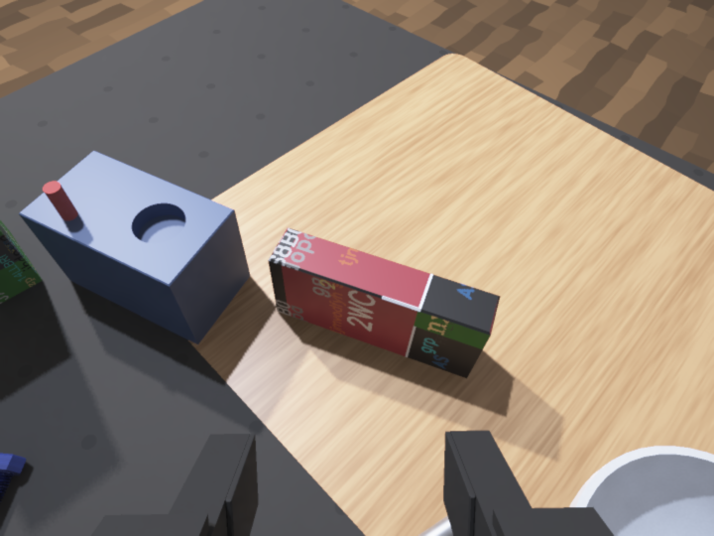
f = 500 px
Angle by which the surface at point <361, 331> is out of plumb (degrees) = 0
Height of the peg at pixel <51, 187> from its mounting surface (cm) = 1.5
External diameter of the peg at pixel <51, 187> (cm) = 0.6
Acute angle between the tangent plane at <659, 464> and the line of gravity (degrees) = 11
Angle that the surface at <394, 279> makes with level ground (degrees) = 0
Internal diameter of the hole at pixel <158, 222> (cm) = 2.1
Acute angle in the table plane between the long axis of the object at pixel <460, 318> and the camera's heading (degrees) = 73
